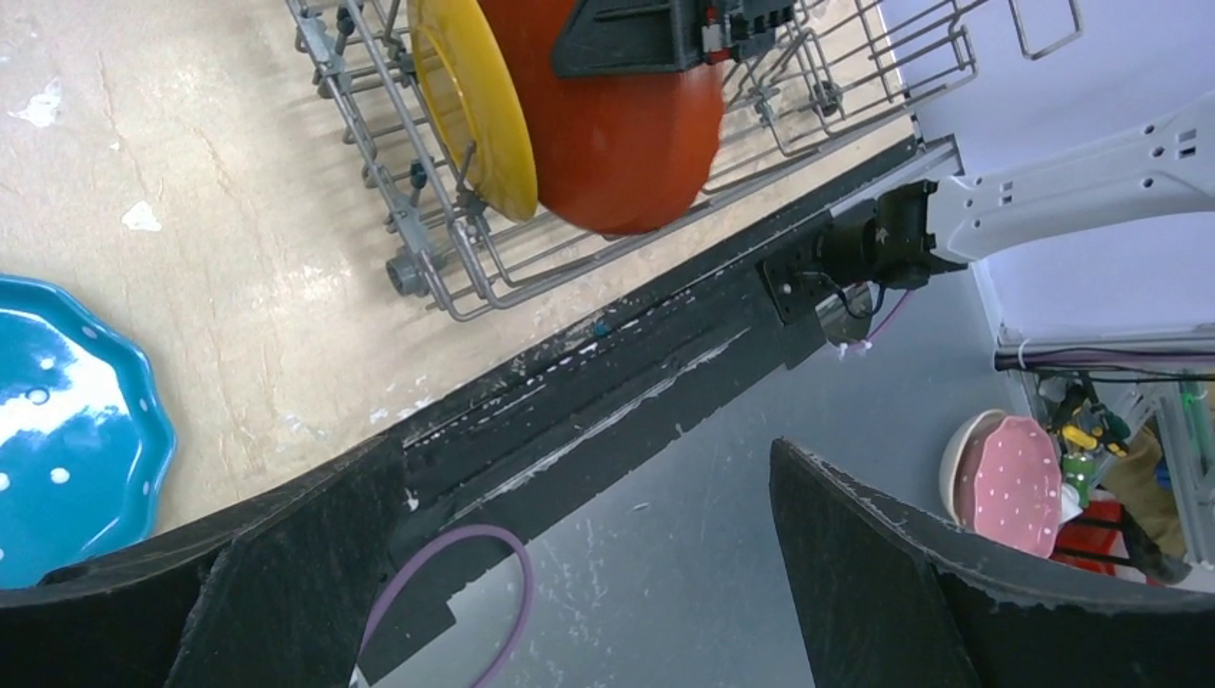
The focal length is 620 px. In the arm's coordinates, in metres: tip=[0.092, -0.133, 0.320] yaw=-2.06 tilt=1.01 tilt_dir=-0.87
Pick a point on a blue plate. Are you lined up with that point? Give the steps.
Blue plate: at (86, 429)
Where the gripper would land if it went straight down: (362, 407)
Gap right in the image ≈ -0.145 m
Gap up in the image ≈ -0.010 m
Image right, in the arm's axes = (cos(yaw), sin(yaw)) = (cos(-2.06), sin(-2.06)) = (-0.470, -0.883)
Image up, in the arm's axes = (-sin(yaw), cos(yaw)) = (0.883, -0.470)
Move = gap right × image right + gap up × image up = -0.145 × (-0.470, -0.883) + (-0.010) × (0.883, -0.470) = (0.059, 0.133) m
Goal = tip + move = (0.092, -0.133) + (0.059, 0.133) = (0.151, 0.000) m
Length of the move = √(0.059² + 0.133²) = 0.145 m
Lined up (within 0.02 m)? 0.145 ≥ 0.02, so no
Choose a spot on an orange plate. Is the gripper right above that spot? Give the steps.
Orange plate: at (622, 129)
Where the gripper would land if it went straight down: (362, 407)
Gap right in the image ≈ 0.079 m
Gap up in the image ≈ 0.138 m
Image right, in the arm's axes = (cos(yaw), sin(yaw)) = (cos(-2.06), sin(-2.06)) = (-0.470, -0.883)
Image up, in the arm's axes = (-sin(yaw), cos(yaw)) = (0.883, -0.470)
Move = gap right × image right + gap up × image up = 0.079 × (-0.470, -0.883) + 0.138 × (0.883, -0.470) = (0.085, -0.135) m
Goal = tip + move = (0.092, -0.133) + (0.085, -0.135) = (0.177, -0.268) m
Length of the move = √(0.085² + (-0.135)²) = 0.160 m
Lined up (within 0.02 m)? 0.160 ≥ 0.02, so no
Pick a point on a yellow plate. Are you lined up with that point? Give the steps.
Yellow plate: at (466, 85)
Where the gripper would land if it went straight down: (362, 407)
Gap right in the image ≈ 0.018 m
Gap up in the image ≈ 0.165 m
Image right, in the arm's axes = (cos(yaw), sin(yaw)) = (cos(-2.06), sin(-2.06)) = (-0.470, -0.883)
Image up, in the arm's axes = (-sin(yaw), cos(yaw)) = (0.883, -0.470)
Move = gap right × image right + gap up × image up = 0.018 × (-0.470, -0.883) + 0.165 × (0.883, -0.470) = (0.137, -0.093) m
Goal = tip + move = (0.092, -0.133) + (0.137, -0.093) = (0.229, -0.226) m
Length of the move = √(0.137² + (-0.093)²) = 0.166 m
Lined up (within 0.02 m)? 0.166 ≥ 0.02, so no
